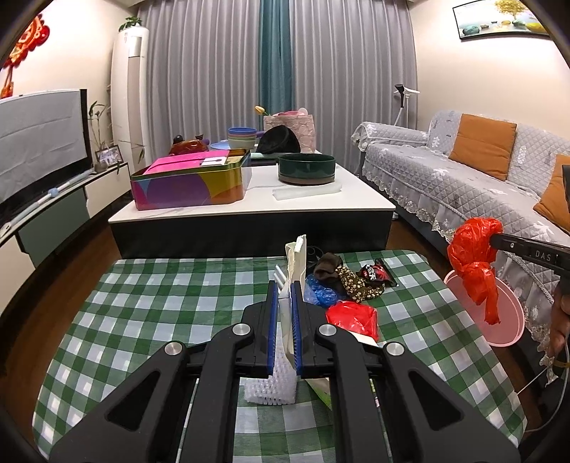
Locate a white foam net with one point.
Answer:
[271,388]

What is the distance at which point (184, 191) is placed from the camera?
38.4 centimetres

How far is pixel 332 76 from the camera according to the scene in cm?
177.6

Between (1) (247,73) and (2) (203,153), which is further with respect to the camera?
(1) (247,73)

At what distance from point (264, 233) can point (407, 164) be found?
106.9cm

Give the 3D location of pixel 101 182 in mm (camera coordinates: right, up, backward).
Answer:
(-1296, 354, -1116)

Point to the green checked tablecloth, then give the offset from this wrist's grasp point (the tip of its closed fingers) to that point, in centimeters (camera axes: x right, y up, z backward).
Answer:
[160, 306], offset (-20.2, -8.7, -17.1)

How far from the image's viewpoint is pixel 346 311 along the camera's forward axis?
0.260 metres

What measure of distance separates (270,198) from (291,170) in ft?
0.354

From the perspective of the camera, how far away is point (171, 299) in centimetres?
31.8

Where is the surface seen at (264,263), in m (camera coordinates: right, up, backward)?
(-0.039, -0.057, -0.406)

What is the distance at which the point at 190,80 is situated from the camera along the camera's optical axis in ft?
5.464

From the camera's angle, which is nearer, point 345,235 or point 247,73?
point 345,235

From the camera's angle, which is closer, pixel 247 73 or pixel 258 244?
pixel 258 244

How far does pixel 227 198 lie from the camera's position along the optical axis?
399 mm

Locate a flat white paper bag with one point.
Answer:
(296, 260)

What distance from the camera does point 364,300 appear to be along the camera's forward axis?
318mm

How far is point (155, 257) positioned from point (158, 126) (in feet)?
6.962

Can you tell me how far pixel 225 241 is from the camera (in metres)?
0.398

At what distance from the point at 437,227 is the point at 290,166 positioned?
768 mm
